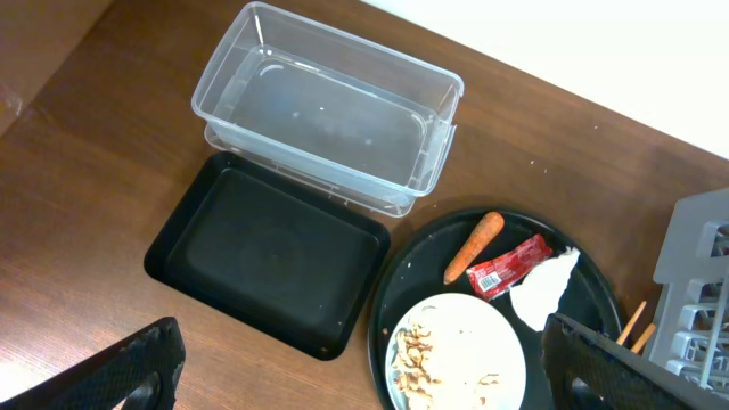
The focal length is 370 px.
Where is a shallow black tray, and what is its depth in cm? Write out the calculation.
Location: (275, 256)
Edges: (176, 206), (364, 299)
Size in pixels = √((364 − 176)² + (299 − 206)²) = 210 px
Actual size ≈ 28.0 cm
Depth = focal length × actual size / size in pixels = 370 × 28.0 / 210 = 49.3 cm
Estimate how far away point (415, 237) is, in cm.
51.9
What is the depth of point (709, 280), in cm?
48.8
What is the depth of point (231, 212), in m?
0.52
